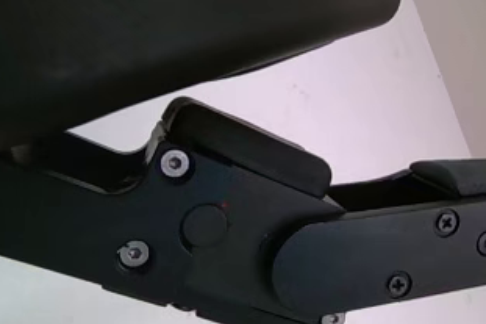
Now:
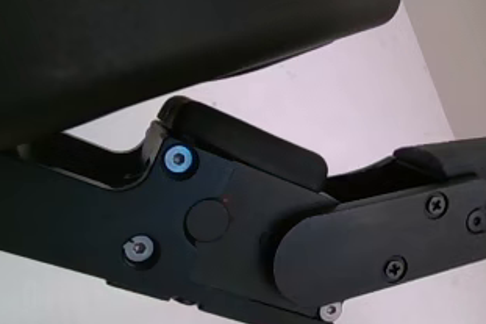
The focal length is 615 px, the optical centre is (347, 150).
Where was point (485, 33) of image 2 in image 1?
out of view
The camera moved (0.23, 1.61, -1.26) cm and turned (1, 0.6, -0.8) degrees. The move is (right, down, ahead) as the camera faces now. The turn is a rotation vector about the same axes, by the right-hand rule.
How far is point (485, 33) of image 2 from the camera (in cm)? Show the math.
Match in image 1: out of view, so can't triangulate
Depth: about 44.5 cm
